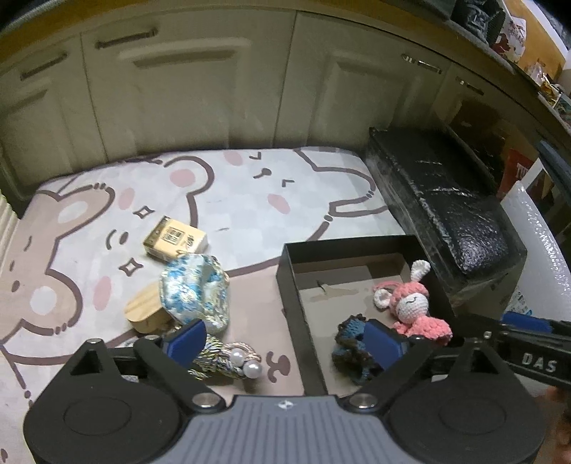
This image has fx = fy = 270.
(1) Is point [404, 81] out past 0.2 m from the camera? Answer in JSON.
Solution: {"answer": true}
(2) Give a pixel on the black box, and its distance along the optical axis in metres. Answer in JSON.
Solution: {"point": [298, 303], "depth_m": 0.270}
(3) Work out how far the blue flowery cloth pouch is from the camera's viewpoint. Answer in metres. Answer in JSON.
Solution: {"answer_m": 0.262}
(4) Locate the little yellow box and estimate the distance from the camera (metres). Answer in JSON.
Solution: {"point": [175, 241], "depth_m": 0.330}
